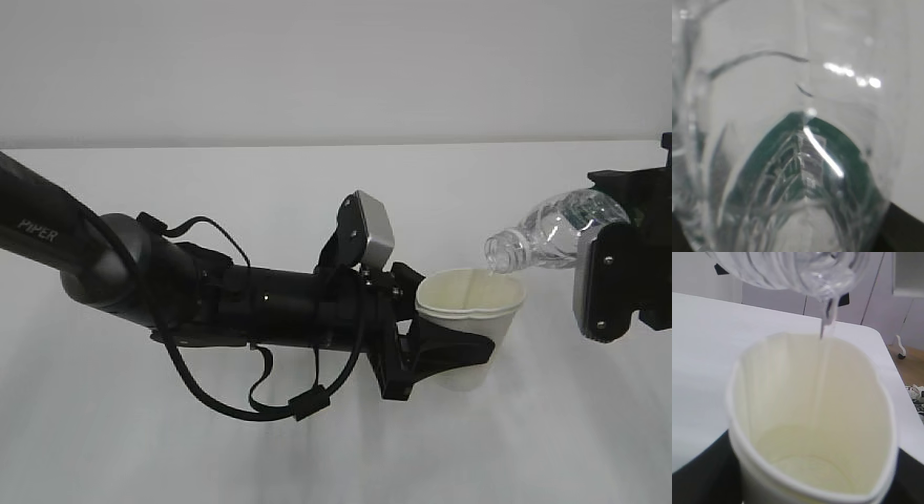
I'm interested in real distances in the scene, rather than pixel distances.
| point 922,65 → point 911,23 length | 0.061m |
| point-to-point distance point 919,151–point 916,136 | 0.021m |
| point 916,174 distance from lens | 0.332m |
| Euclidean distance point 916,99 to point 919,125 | 0.035m |
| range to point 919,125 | 0.346m |
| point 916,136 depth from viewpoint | 0.344m |
